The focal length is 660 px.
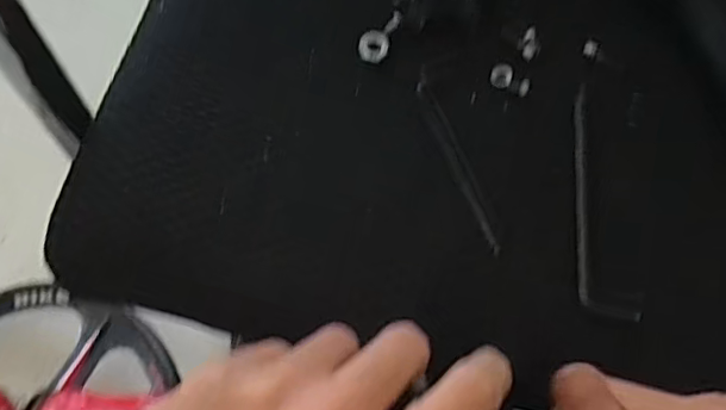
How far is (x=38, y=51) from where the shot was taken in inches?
13.73

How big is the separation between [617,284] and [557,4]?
0.167 m

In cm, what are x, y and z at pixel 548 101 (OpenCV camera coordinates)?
(10.3, -5.7, 36.9)

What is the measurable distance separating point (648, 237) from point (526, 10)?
0.149m

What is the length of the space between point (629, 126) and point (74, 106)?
31.1cm

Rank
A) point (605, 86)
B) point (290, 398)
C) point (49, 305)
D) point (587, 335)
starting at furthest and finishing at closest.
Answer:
point (49, 305) → point (605, 86) → point (587, 335) → point (290, 398)

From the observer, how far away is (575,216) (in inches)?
13.56

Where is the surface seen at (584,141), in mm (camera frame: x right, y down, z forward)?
(120, -34, 358)

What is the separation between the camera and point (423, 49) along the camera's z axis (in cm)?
38.4

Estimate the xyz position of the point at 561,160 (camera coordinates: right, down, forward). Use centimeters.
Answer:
(10.6, -2.4, 35.6)

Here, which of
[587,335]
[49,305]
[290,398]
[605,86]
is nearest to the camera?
[290,398]

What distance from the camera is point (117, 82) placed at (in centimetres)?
39.6

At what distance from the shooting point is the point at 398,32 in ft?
1.271

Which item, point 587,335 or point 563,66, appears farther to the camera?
point 563,66

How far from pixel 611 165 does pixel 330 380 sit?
0.707 ft

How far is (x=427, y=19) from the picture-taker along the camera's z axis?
0.386 m

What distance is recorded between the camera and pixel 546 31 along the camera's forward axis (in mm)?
383

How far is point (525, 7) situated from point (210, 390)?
0.291 metres

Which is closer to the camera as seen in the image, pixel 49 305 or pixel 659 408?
pixel 659 408

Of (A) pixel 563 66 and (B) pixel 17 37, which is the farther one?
(A) pixel 563 66

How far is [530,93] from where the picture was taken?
0.372 metres

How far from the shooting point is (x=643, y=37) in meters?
0.371

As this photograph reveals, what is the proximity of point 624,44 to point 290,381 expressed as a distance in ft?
0.907
